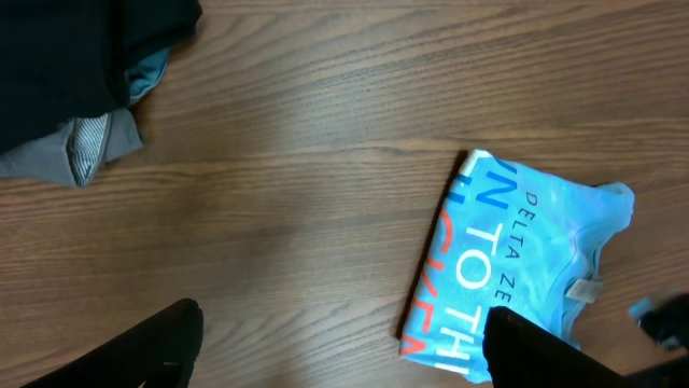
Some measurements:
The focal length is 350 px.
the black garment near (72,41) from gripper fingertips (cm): 19.9
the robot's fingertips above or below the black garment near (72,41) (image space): below
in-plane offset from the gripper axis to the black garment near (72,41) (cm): left: 14.1; up: 6.5
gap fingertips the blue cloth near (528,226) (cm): 31.4
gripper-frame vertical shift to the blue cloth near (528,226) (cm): down: 11.0
